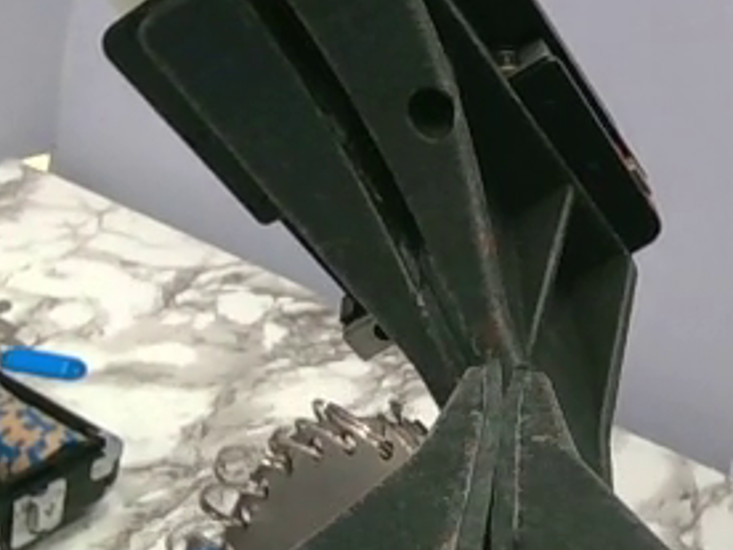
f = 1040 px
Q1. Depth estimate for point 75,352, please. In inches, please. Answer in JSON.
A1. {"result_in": 27.2}

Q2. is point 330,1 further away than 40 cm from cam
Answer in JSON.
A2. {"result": false}

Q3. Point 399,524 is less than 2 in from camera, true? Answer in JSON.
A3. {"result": false}

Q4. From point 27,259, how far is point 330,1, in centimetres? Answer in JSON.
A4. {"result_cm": 65.2}

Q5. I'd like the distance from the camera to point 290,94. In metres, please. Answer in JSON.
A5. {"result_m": 0.188}

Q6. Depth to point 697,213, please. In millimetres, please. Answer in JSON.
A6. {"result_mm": 751}

